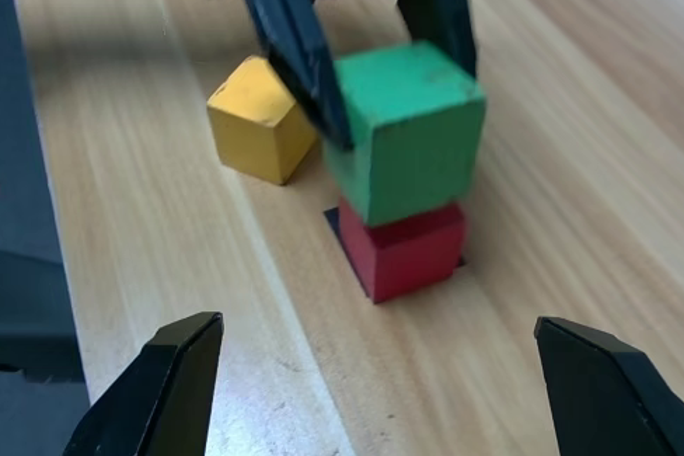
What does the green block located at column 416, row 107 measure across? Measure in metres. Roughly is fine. 0.06 metres
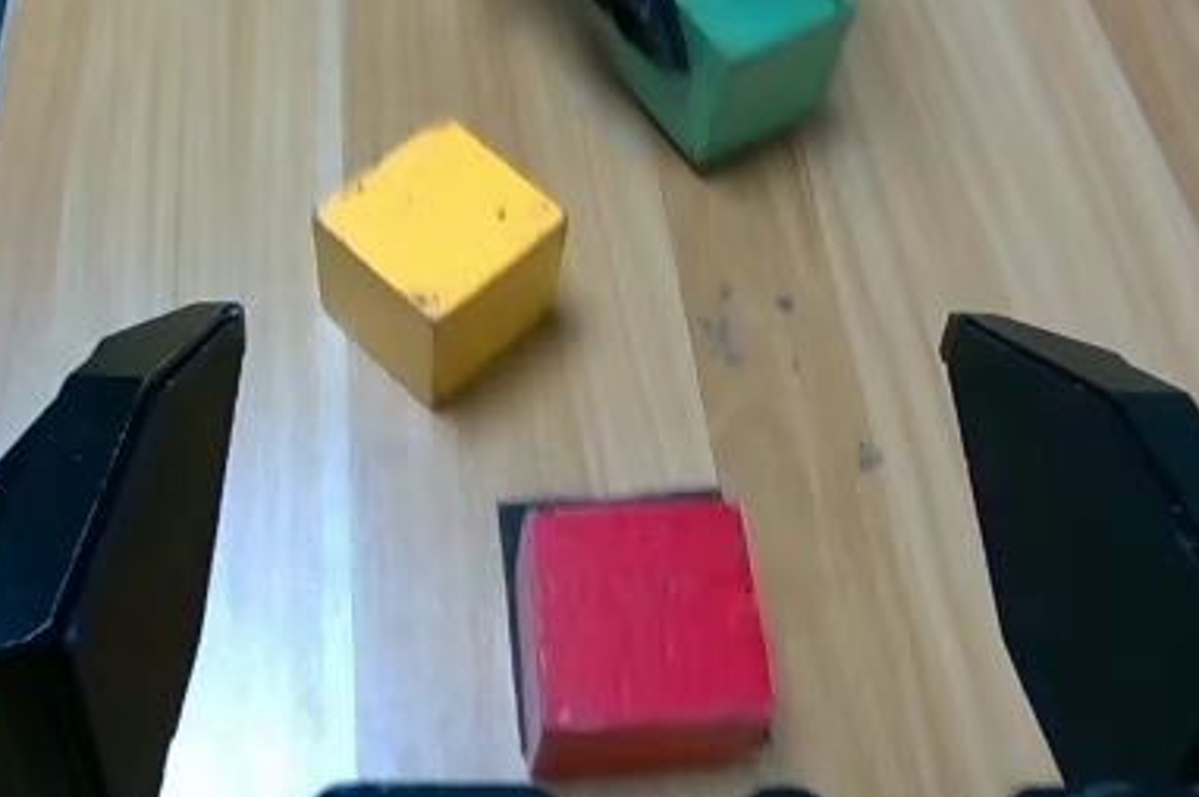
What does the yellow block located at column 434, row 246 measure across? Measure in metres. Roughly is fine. 0.05 metres
